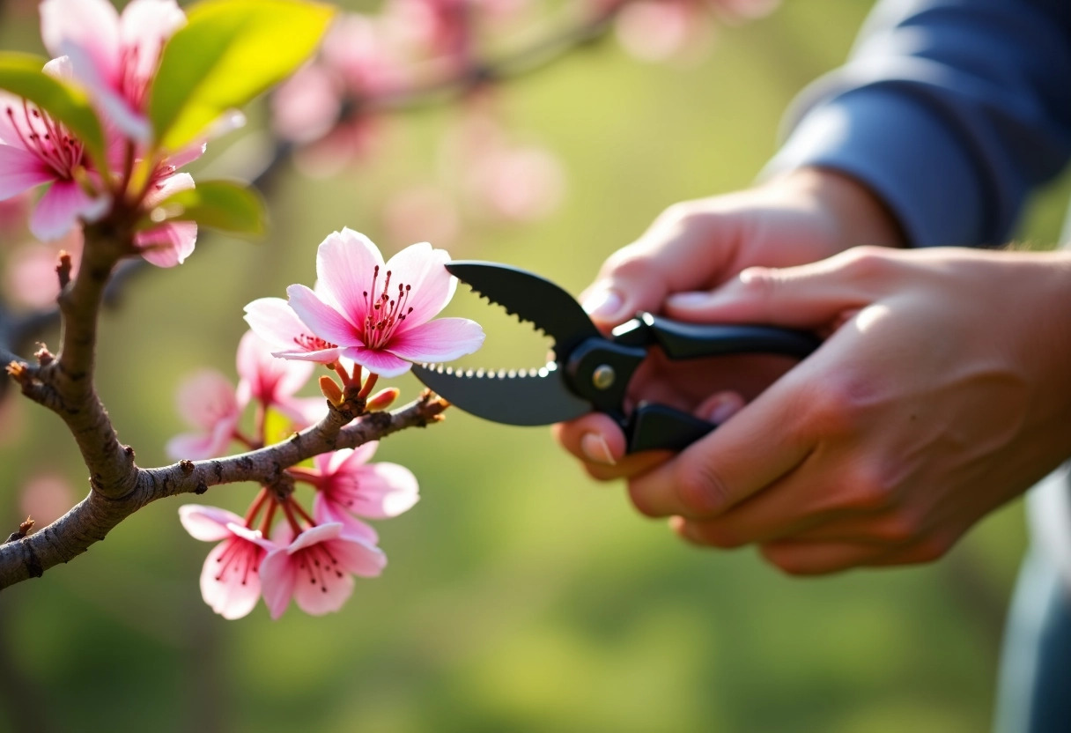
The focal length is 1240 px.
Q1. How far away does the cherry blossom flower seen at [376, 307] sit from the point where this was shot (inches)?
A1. 12.0 inches

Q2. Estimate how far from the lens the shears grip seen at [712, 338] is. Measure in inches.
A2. 16.5 inches

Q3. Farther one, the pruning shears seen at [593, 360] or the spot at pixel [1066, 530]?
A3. the spot at pixel [1066, 530]

